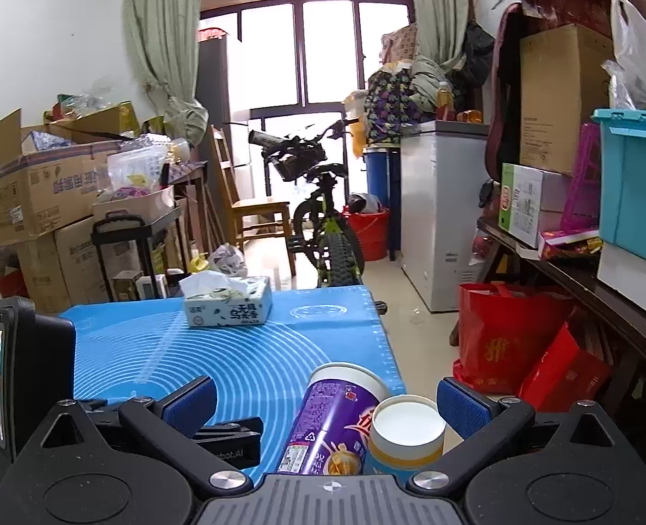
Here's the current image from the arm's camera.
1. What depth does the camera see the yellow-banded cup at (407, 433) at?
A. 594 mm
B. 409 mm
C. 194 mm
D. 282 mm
C.
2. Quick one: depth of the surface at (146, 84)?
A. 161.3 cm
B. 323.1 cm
A.
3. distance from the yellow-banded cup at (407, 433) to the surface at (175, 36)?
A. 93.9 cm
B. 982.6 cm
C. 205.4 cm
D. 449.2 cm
C.
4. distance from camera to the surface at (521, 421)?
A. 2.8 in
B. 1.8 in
A.
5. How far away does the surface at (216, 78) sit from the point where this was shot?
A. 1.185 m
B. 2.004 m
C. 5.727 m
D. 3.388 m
B.
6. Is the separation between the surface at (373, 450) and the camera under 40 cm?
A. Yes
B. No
A.
